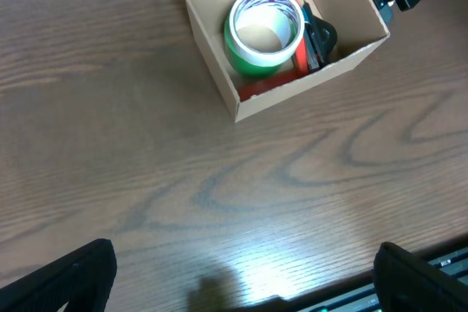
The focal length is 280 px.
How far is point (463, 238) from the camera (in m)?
0.392
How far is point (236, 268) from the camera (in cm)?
37.0
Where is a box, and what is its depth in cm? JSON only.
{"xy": [354, 16], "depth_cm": 34.9}
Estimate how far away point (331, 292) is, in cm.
37.4
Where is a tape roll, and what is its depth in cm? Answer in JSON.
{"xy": [276, 14], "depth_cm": 35.7}
